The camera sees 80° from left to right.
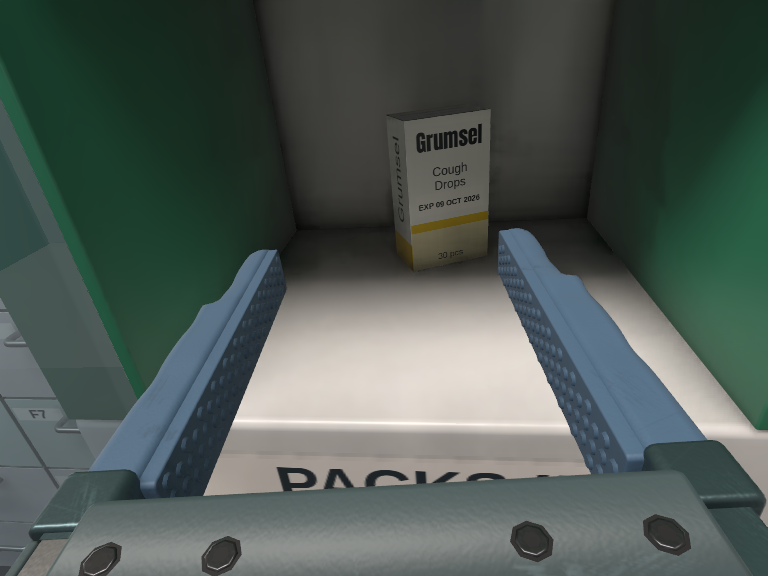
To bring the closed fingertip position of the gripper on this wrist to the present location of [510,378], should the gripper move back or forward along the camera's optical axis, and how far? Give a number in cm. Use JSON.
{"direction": "forward", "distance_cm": 10.8}

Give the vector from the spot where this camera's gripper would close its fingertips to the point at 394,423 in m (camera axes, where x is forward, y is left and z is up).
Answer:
(0.086, -0.004, -0.085)

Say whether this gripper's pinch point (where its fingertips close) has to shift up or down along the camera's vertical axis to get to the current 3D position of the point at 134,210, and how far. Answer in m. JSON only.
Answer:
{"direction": "up", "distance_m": 0.033}

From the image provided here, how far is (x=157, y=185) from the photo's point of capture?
10.78 inches

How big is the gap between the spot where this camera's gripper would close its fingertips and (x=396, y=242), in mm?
277

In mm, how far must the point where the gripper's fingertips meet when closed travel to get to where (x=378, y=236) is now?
329

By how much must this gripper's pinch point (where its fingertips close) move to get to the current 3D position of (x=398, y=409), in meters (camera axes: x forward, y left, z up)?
(0.094, -0.006, -0.080)

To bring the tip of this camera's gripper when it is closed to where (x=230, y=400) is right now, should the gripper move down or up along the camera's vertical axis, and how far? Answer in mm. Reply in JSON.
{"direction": "down", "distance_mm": 38}

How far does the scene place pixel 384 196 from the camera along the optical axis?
19.65 inches

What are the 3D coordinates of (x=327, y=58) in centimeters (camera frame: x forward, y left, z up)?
(43.9, 5.4, 22.0)

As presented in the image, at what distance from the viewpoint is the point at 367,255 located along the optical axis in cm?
45.3

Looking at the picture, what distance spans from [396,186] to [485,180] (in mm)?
77

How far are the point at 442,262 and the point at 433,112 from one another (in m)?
0.128

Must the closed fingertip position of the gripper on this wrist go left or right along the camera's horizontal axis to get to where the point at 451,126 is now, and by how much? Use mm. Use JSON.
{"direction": "right", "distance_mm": 52}

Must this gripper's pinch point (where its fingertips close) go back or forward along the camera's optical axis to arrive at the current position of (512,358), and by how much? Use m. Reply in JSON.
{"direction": "forward", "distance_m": 0.125}

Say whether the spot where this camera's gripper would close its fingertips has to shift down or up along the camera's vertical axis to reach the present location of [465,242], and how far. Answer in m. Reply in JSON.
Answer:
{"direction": "up", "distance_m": 0.031}

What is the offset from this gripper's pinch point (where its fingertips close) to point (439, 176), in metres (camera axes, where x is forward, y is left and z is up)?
(0.211, -0.044, 0.082)

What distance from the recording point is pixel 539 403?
0.840ft

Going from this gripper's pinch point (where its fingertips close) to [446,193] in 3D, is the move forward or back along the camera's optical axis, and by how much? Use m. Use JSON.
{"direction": "forward", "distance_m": 0.220}

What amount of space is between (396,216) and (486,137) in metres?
0.104
